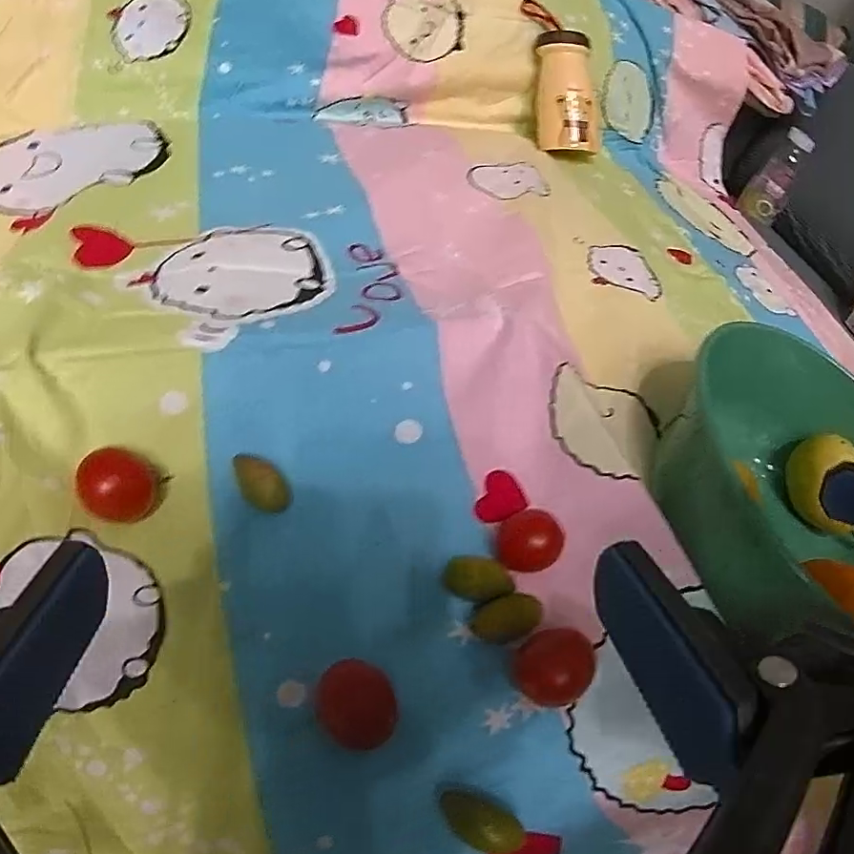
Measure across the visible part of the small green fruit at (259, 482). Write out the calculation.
Real size ≈ 3.1 cm
Opposite edges: (234, 458), (286, 509)
Apparent size = √((286 - 234)² + (509 - 458)²) = 73 px
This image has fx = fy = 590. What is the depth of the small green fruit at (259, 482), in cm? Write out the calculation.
Depth = focal length × real size / apparent size = 590 × 3.1 / 73 = 25.1 cm
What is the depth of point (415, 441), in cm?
28.0
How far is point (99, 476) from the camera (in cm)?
21.3
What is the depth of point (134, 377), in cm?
25.2
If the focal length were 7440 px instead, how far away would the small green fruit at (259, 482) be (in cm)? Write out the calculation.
Depth = focal length × real size / apparent size = 7440 × 3.1 / 73 = 315.9 cm
